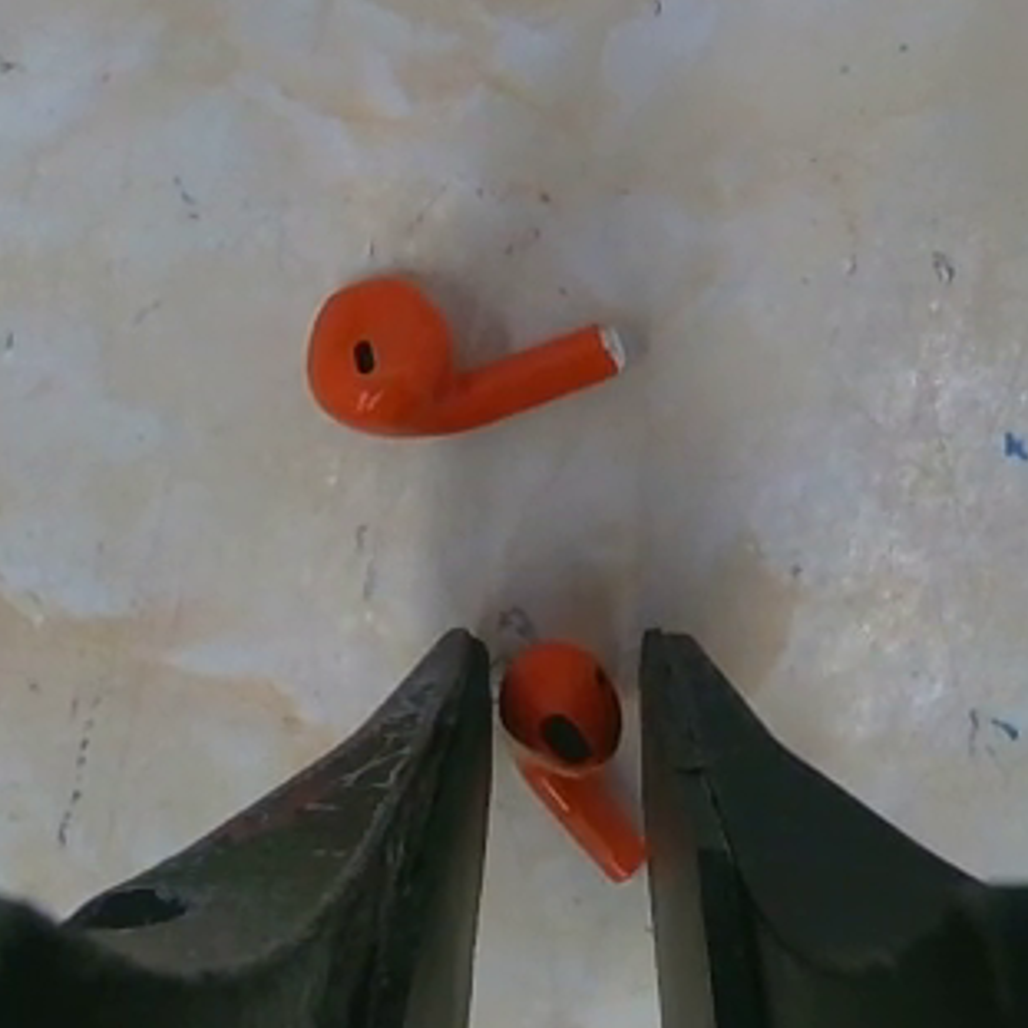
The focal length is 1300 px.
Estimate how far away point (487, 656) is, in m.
0.148
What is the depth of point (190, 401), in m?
0.144
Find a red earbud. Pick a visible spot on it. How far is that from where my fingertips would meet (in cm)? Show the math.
Where the fingertips would meet: pixel (572, 653), depth ≈ 14.9 cm
Red earbud: pixel (381, 365), depth ≈ 13.2 cm
Ahead = object depth − fingertip depth = 13.2 − 14.9 = -1.7 cm
Right of the fingertips ≈ -1.9 cm
Down from the fingertips ≈ -3.1 cm
Straight-line distance = √(ahead² + right² + down²) = √((-1.7)² + (-1.9)² + (-3.1)²) = 4.0 cm
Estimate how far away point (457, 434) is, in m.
0.145
